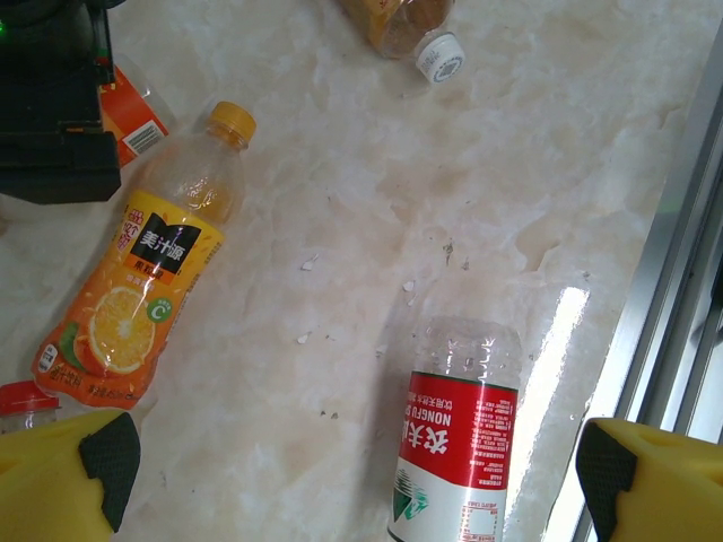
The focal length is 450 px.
### How much lateral travel brings the tool tip in line with the orange juice bottle near 98,356? Roughly is fine.
Left: 6 inches

### How far away from the viewer does the yellow cap near 234,117 sit? Roughly is fine.
11 inches

### Fingertips to the white cap near 441,61: how far? Roughly is fine.
11 inches

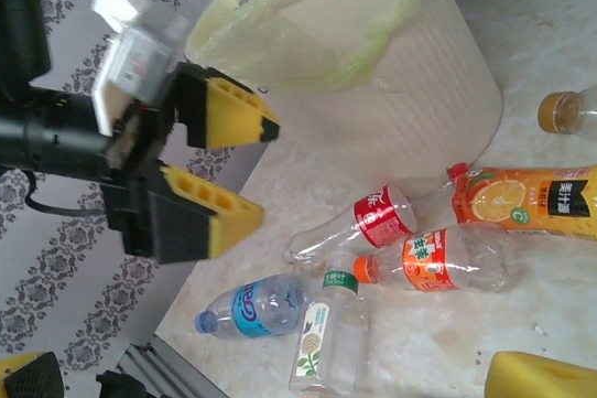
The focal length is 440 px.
### How much lateral travel brings the tool tip in line with the orange-juice bottle near 590,114? Roughly is fine.
Right: 11 inches

### How far away from the viewer does the orange-juice bottle near 590,114 sit? Roughly is fine.
15 inches

### Fingertips to the gold-brown cap near 549,106: how far? Roughly is fine.
17 inches

